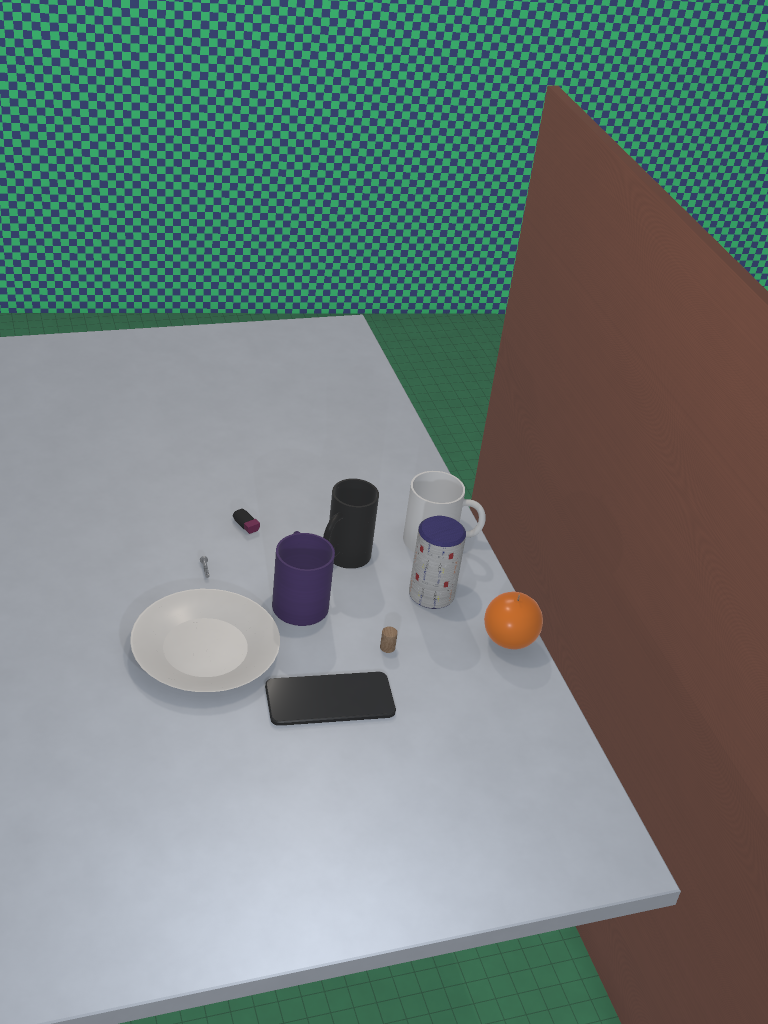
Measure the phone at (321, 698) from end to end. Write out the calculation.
Real size ~ 15.9 cm
Edges: (268, 702), (391, 693)
Apparent size = sqrt((391 - 268)**2 + (702 - 693)**2) = 123 px
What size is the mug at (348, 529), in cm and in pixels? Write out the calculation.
Real size ~ 12.8 cm
Edges: (344, 567), (355, 479)
Apparent size = sqrt((355 - 344)**2 + (567 - 479)**2) = 89 px
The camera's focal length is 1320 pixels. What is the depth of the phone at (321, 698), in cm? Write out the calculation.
Distance = focal length * real size / apparent size = 1320 * 15.9 / 123 = 170.6 cm
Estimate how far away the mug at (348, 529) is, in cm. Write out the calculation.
Distance = focal length * real size / apparent size = 1320 * 12.8 / 89 = 189.8 cm
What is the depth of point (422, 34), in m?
3.820
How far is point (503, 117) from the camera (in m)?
4.024
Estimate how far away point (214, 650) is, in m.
1.751
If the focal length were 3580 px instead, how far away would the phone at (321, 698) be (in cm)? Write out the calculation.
Distance = focal length * real size / apparent size = 3580 * 15.9 / 123 = 462.8 cm
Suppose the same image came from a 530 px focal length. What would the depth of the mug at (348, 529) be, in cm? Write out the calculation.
Distance = focal length * real size / apparent size = 530 * 12.8 / 89 = 76.2 cm
